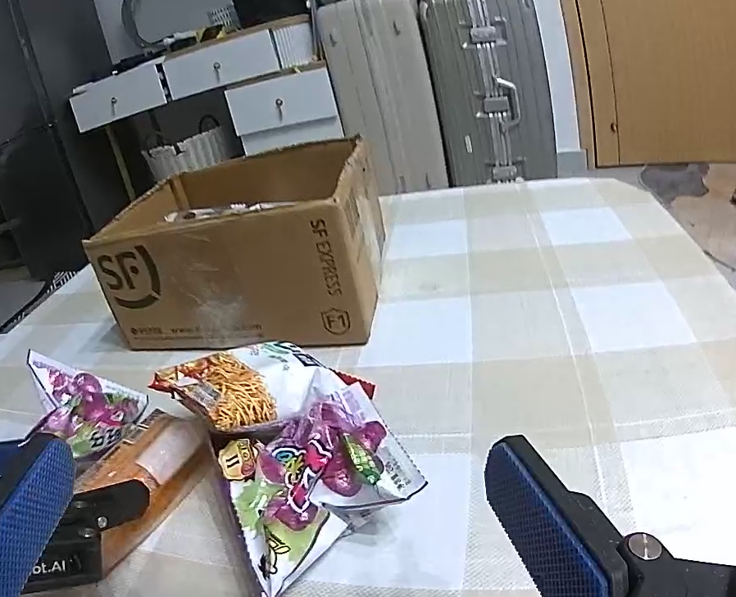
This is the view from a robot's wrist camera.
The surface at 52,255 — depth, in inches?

Estimated at 80.4 inches.

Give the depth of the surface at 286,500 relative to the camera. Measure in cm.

Roughly 20.3 centimeters from the viewpoint.

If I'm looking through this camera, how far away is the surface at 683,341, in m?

Close to 0.288 meters.

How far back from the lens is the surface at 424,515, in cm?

About 22.1 centimeters.

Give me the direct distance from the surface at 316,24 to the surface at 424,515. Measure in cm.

Around 160.3 centimeters, point to point.

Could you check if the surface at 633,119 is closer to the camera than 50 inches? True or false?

false

